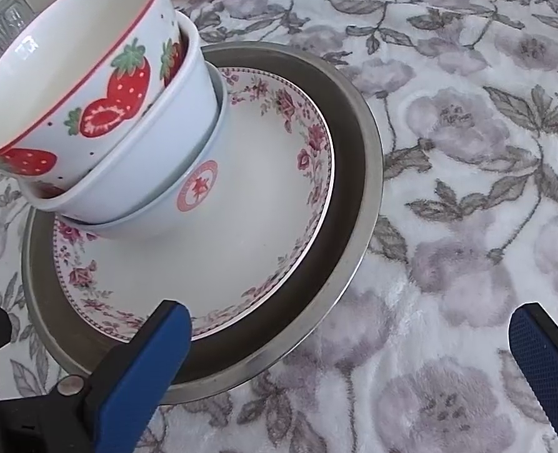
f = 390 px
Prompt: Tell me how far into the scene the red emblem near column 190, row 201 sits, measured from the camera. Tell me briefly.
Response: Its depth is about 17.5 cm.

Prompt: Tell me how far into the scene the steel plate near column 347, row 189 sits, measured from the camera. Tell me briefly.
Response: Its depth is about 17.7 cm.

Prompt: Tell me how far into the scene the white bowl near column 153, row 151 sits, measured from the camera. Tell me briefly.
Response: Its depth is about 14.2 cm.

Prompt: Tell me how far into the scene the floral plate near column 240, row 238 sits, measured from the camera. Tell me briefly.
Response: Its depth is about 21.4 cm.

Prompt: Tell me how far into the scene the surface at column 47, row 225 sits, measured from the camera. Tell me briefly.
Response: Its depth is about 22.4 cm.

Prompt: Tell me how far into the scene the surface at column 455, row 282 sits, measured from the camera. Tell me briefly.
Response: Its depth is about 19.5 cm.

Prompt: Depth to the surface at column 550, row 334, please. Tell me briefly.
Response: Its depth is about 7.8 cm.

